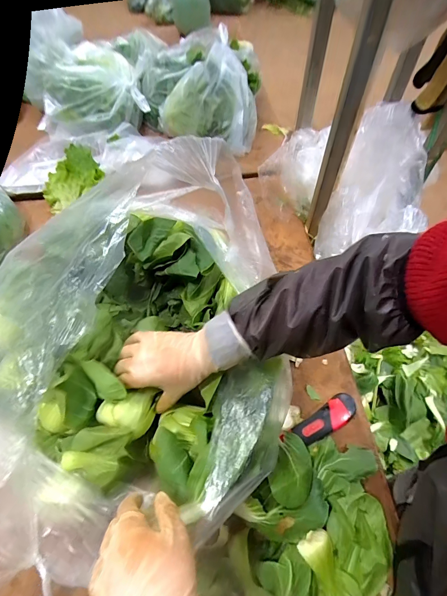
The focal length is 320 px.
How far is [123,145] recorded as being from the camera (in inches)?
32.53

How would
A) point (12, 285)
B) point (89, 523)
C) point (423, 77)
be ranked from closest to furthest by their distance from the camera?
1. point (89, 523)
2. point (12, 285)
3. point (423, 77)

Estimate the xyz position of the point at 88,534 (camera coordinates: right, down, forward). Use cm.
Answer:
(-14.5, 25.4, 34.5)

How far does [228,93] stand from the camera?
2.875 feet

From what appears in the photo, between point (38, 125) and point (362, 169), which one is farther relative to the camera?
point (38, 125)

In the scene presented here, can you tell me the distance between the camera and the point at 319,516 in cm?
40.9

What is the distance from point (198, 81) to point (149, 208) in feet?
1.720

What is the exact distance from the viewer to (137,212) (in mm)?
510

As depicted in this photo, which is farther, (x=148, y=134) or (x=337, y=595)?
(x=148, y=134)

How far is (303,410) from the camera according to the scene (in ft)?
1.652

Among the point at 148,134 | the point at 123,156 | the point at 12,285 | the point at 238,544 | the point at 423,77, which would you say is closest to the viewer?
the point at 238,544

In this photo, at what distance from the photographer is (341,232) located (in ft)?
2.078

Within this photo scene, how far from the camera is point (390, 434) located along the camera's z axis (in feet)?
2.943

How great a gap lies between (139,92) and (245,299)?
79.3 centimetres

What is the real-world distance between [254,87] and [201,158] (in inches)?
35.43

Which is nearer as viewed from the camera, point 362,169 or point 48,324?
point 48,324

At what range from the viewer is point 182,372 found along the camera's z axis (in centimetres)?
38.8

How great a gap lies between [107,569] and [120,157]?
83.0 centimetres

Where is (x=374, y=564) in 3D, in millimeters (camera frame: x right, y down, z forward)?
(184, 324, 390)

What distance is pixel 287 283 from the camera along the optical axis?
0.351m

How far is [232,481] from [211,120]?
0.864 meters

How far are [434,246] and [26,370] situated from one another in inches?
16.94

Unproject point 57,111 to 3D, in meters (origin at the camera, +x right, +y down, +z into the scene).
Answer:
(-0.431, -0.484, 0.833)
